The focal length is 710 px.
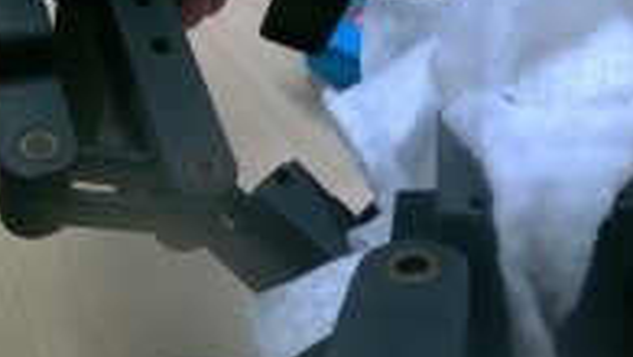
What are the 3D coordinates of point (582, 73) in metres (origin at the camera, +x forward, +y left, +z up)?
(0.072, -0.029, 0.011)

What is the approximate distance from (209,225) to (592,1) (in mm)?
70

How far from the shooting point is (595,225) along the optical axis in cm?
6.8

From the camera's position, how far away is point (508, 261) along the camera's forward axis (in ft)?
0.234

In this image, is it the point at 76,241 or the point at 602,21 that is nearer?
the point at 602,21

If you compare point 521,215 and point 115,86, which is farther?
point 115,86

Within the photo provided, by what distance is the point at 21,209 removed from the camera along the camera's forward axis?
11.2 cm

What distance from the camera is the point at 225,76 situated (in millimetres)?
421

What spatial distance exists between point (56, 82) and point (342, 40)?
0.247 metres

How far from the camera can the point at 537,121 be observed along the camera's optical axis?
7.2 centimetres

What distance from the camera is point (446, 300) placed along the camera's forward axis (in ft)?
0.200

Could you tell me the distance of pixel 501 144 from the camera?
72mm

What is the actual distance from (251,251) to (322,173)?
227mm

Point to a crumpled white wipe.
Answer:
(611, 47)

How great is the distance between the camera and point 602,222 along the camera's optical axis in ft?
0.224

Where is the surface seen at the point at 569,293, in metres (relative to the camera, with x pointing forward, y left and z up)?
(0.070, -0.026, -0.012)

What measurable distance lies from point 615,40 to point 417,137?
30 millimetres

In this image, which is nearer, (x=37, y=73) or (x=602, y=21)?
(x=602, y=21)
